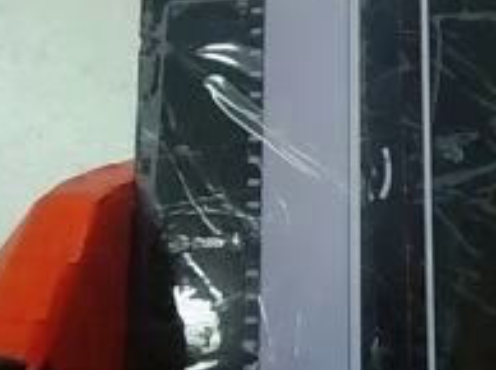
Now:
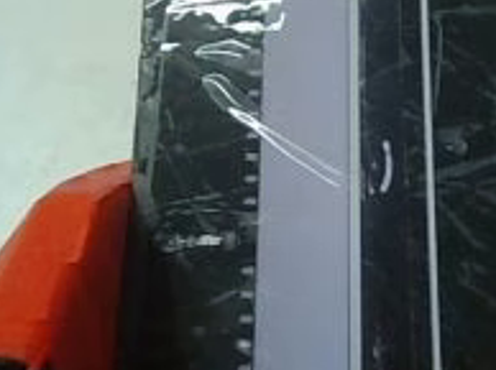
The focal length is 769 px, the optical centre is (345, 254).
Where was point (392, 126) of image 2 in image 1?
moved
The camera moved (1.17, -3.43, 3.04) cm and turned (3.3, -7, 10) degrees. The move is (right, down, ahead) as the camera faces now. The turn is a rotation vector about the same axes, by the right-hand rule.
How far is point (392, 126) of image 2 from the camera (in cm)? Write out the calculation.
In image 1: it moved, so can't triangulate
Depth by eye ≈ 10.7 cm
